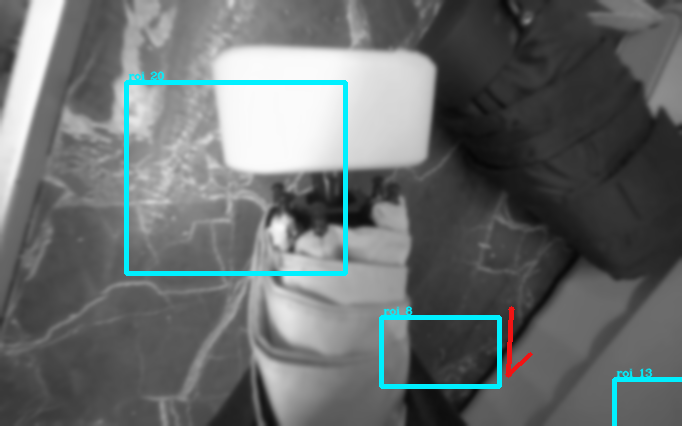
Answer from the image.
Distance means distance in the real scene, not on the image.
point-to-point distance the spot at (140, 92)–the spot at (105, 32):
2 cm
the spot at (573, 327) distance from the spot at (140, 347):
25 cm
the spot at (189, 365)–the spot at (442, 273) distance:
16 cm
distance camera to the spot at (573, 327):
14 cm
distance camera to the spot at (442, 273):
15 cm
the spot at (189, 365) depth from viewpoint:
14 cm
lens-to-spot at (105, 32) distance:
9 cm
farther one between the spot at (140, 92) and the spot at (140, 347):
The spot at (140, 347)
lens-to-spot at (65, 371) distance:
13 cm
